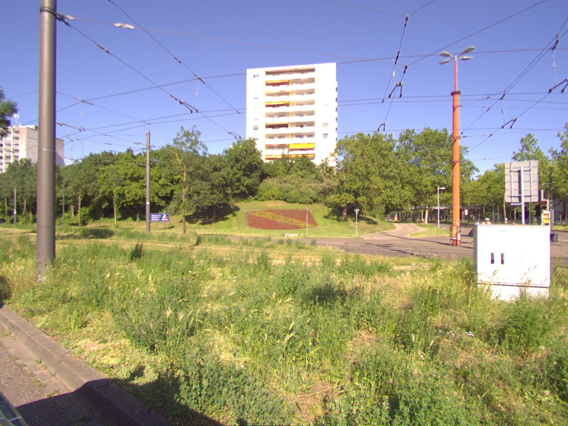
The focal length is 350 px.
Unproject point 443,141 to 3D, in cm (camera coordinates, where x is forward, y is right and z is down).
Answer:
(7083, 3118, -1365)

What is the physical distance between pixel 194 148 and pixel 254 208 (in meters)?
28.3

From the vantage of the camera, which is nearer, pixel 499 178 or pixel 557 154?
pixel 557 154

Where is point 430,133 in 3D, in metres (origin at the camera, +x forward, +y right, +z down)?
(71.61, 28.81, -15.26)

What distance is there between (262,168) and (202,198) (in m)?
17.3

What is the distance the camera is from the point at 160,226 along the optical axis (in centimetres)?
5017

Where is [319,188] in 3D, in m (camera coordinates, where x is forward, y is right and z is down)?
(54.18, 5.36, -3.68)

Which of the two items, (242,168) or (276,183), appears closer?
(242,168)

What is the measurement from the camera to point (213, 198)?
4341cm

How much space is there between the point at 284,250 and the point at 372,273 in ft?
30.8

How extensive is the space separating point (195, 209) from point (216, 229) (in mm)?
9825

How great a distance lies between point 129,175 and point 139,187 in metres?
2.24

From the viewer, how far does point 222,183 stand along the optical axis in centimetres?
4354

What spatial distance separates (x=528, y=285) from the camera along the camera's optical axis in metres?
6.53

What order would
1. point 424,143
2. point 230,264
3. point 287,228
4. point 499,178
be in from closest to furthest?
point 230,264 → point 287,228 → point 499,178 → point 424,143

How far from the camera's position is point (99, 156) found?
62.0 m

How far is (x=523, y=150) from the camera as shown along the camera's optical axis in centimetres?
5664

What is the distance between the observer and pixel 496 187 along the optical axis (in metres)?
67.2

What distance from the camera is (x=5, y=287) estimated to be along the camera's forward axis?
6257mm

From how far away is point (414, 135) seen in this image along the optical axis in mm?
74716

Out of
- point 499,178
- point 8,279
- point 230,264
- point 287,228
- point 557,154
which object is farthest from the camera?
point 499,178

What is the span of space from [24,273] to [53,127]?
3077mm

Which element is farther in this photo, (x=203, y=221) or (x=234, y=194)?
(x=234, y=194)
